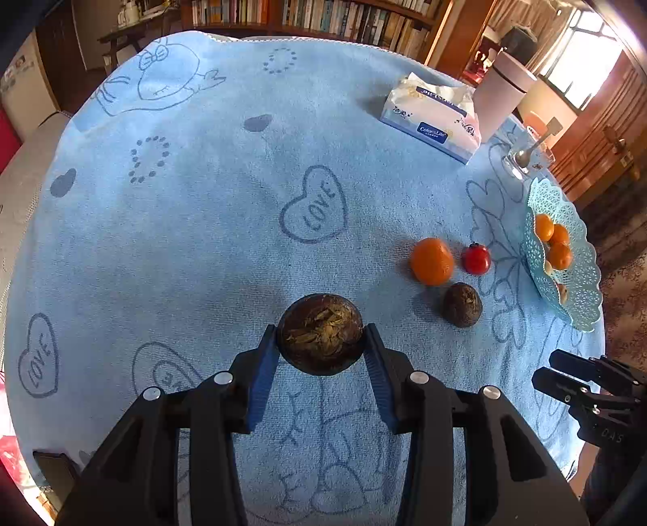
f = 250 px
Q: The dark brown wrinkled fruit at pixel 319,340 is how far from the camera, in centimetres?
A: approx. 10.3 cm
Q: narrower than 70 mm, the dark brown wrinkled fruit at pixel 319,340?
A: yes
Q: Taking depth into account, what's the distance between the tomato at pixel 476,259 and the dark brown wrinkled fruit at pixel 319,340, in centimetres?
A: approx. 17.9 cm
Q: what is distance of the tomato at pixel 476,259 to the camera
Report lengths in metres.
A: approx. 0.199 m
